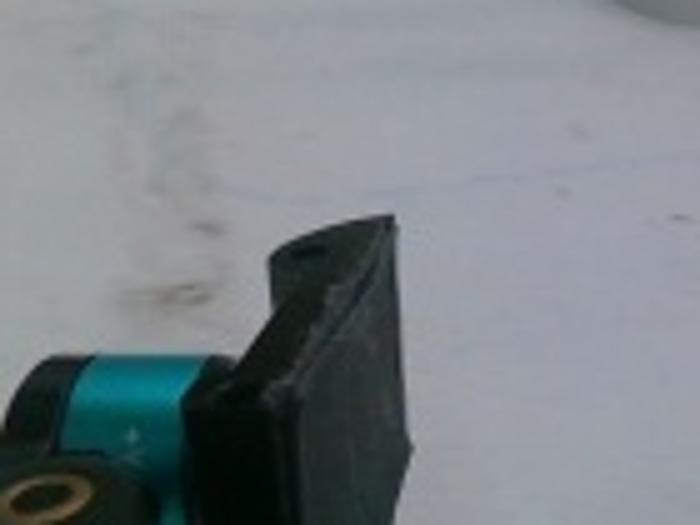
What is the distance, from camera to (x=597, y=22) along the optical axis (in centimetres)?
27.0

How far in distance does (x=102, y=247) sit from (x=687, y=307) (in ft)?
0.353

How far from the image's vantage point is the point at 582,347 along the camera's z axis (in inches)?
7.66

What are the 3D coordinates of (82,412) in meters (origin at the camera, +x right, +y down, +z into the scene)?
(-0.019, 0.011, 0.084)

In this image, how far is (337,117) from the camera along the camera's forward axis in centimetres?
23.3

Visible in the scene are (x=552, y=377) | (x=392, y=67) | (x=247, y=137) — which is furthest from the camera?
(x=392, y=67)

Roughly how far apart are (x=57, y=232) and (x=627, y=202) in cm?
11.0

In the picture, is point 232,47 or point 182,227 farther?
point 232,47

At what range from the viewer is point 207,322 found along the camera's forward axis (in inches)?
7.54

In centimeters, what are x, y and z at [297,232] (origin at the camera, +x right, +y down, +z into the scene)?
(-0.9, -0.5, 20.8)

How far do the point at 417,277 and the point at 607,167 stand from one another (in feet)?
0.184

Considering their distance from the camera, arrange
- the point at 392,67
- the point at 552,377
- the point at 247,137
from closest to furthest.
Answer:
the point at 552,377 → the point at 247,137 → the point at 392,67

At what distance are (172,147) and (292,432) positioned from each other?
0.153 m

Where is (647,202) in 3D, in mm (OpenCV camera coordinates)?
(63, -13, 224)

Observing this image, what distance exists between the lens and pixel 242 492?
75mm

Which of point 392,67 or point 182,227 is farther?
point 392,67

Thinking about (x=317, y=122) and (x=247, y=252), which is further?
(x=317, y=122)

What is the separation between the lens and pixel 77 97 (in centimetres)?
22.9

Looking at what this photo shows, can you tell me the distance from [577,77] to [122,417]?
0.627ft

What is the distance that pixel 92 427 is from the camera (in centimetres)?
8.3

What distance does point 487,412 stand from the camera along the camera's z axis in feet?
0.598

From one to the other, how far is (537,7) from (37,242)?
0.136 m

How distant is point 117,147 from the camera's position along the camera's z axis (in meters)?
0.220
